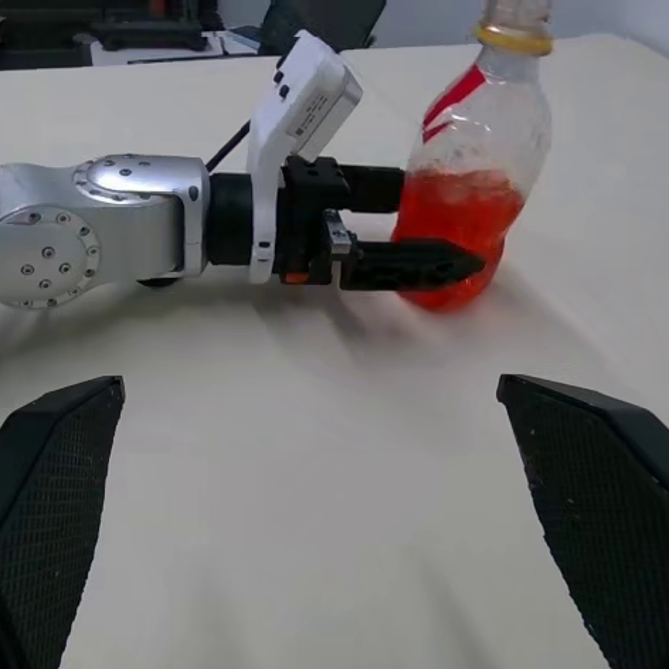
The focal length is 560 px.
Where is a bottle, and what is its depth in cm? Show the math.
Position in the image: (476, 163)
Edges: (422, 133), (539, 172)
Span in the image = √((539 − 422)² + (172 − 133)²) = 123 px
True span ≈ 6.1 cm
Depth = focal length × true span / span in the image = 560 × 6.1 / 123 = 27.8 cm
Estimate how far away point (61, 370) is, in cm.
28.9
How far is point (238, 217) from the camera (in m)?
0.281
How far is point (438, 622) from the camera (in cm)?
20.9
